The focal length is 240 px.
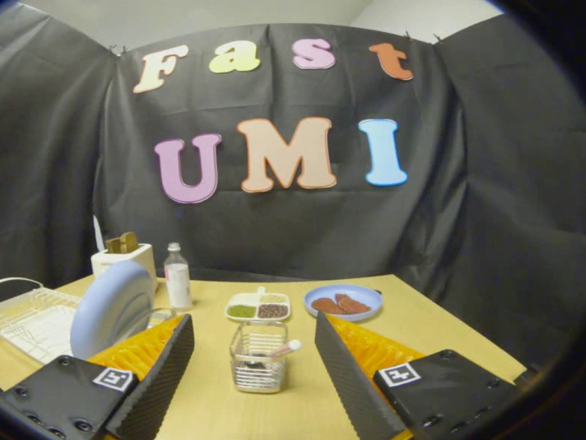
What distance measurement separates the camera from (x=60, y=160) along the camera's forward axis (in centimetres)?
63.1

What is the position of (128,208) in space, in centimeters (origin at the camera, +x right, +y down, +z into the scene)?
(-69.9, -5.8, 87.3)

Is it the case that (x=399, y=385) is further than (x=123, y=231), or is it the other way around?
(x=123, y=231)

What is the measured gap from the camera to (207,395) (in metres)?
0.256

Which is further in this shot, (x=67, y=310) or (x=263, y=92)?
(x=263, y=92)

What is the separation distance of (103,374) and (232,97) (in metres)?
1.075

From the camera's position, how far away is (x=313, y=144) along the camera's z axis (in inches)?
35.83

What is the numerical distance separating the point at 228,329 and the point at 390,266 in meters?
0.692

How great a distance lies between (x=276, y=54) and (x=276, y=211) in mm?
827

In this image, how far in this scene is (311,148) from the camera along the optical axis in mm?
912

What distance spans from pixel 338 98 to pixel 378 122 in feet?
0.652

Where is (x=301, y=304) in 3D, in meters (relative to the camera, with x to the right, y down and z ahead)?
(0.031, 0.270, 0.648)

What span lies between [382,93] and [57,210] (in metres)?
1.480

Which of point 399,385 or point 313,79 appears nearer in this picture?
point 399,385

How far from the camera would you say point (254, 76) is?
0.877 meters

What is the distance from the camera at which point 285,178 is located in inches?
36.20

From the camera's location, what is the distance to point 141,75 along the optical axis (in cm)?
84.7

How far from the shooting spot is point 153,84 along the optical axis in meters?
0.851

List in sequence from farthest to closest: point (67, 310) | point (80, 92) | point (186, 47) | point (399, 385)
point (186, 47), point (80, 92), point (67, 310), point (399, 385)

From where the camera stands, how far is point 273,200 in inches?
36.69

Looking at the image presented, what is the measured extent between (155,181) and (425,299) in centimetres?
110.8

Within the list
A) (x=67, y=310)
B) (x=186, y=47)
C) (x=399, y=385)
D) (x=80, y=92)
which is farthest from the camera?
(x=186, y=47)

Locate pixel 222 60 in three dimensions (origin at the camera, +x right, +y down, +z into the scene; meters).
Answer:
(-0.292, -0.847, 0.864)
